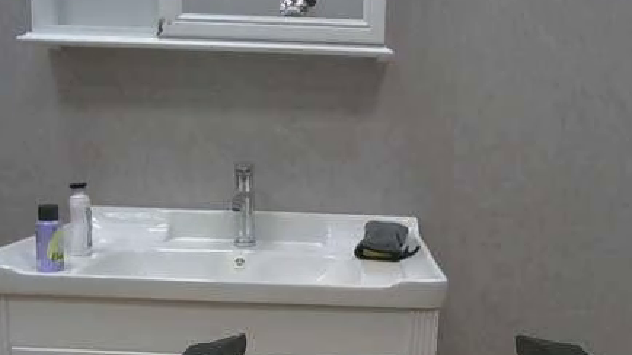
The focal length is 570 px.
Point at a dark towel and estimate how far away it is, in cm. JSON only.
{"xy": [385, 243], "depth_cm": 121.9}
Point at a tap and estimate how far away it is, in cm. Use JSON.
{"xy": [242, 202], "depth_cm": 125.2}
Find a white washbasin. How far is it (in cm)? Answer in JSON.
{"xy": [155, 253], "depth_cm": 124.5}
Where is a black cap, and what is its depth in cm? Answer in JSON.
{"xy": [48, 211], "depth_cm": 100.0}
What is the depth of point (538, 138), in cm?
135.4
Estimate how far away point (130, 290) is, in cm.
91.2
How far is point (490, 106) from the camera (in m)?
1.339
